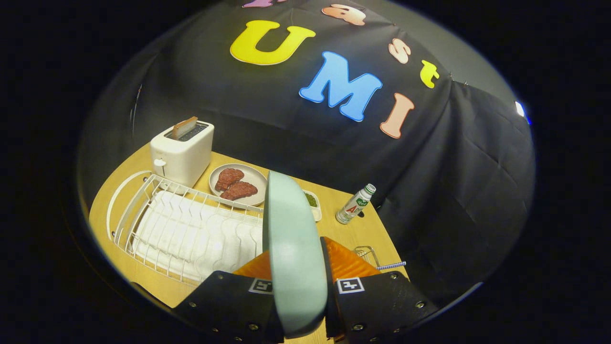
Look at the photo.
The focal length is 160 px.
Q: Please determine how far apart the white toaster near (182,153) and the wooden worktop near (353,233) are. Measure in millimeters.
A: around 633 millimeters
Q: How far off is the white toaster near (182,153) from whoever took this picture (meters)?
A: around 0.270 meters
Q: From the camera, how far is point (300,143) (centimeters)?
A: around 73.8 centimeters
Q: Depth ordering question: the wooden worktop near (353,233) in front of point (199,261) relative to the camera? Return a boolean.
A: false
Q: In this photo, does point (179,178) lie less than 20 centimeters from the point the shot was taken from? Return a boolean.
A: false
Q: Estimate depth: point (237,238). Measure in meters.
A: around 0.324 meters
